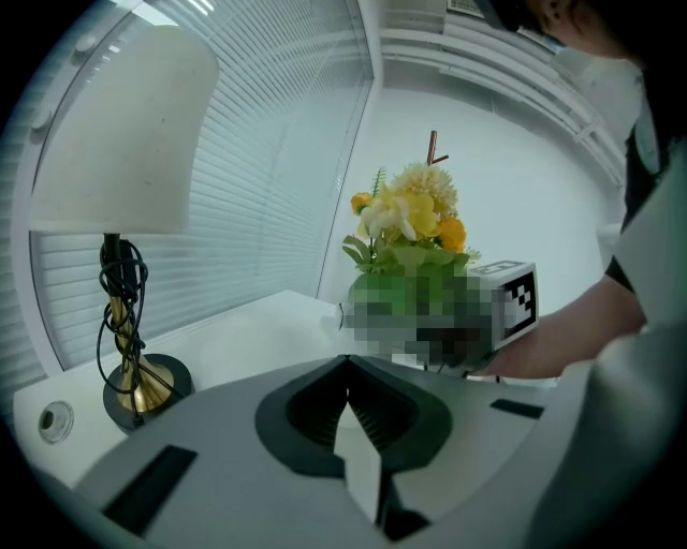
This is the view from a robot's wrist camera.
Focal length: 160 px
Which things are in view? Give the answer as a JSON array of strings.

["table lamp", "black cord", "flowers", "white table", "window blinds", "person", "gripper"]

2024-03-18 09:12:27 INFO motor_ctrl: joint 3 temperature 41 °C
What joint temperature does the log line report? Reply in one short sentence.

The log line reports 41 °C.

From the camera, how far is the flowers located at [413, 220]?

12.5 cm

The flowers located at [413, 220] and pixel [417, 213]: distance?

0.6 cm

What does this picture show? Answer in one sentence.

A wide-angle view from above a gripper shows a white table with a white-shaded lamp on the left and a bunch of yellow, orange and white flowers near a person's arm, with window blinds behind.

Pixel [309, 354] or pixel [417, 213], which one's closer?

Pixel [417, 213]

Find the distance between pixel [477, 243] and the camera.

104.3 cm

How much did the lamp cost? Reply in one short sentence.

The photo can't tell us what the lamp cost.

